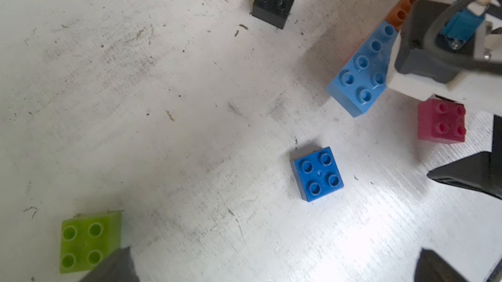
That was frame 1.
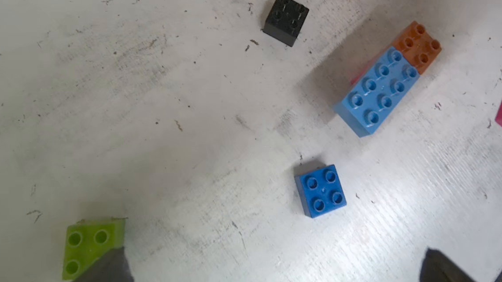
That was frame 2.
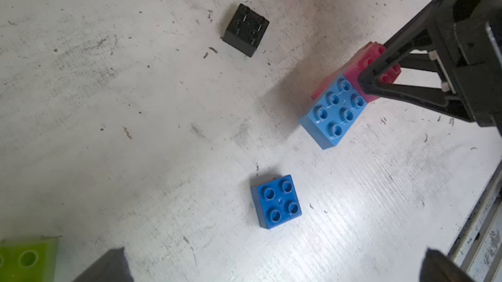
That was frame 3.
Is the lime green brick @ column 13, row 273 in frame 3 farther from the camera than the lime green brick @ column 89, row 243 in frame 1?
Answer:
nope
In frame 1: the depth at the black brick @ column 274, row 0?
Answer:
25.4 centimeters
